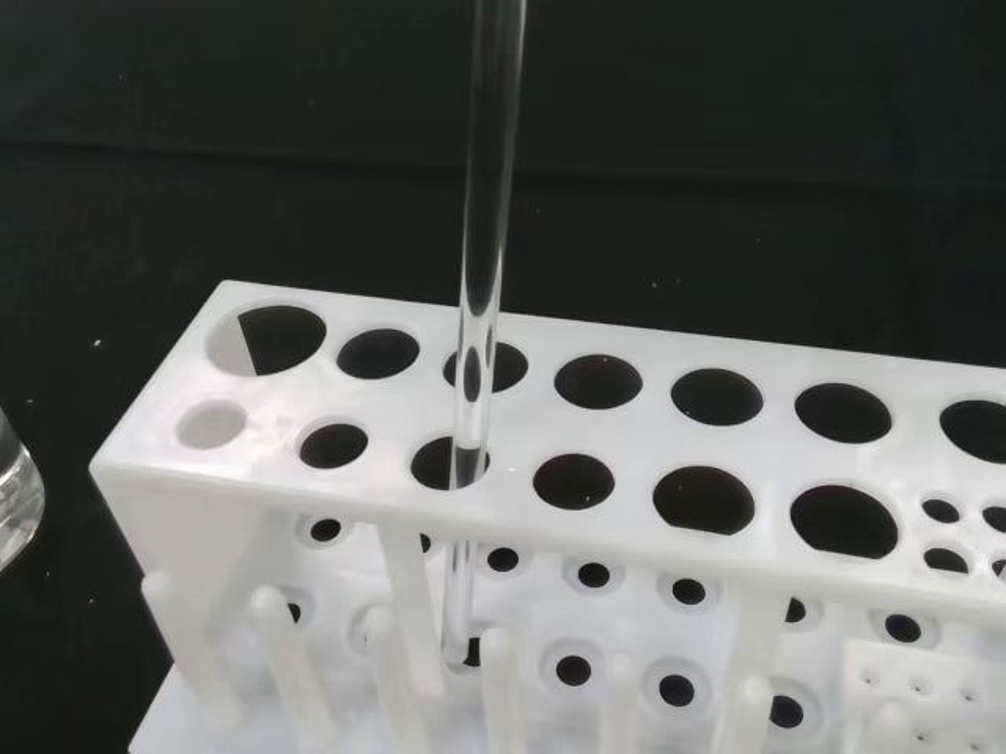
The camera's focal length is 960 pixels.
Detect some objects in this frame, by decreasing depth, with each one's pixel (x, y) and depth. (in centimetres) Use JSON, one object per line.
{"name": "clear glass beaker", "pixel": [21, 486], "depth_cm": 31.2}
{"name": "white test tube rack", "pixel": [690, 544], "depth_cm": 19.6}
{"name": "glass stirring rod", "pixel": [499, 24], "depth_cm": 15.3}

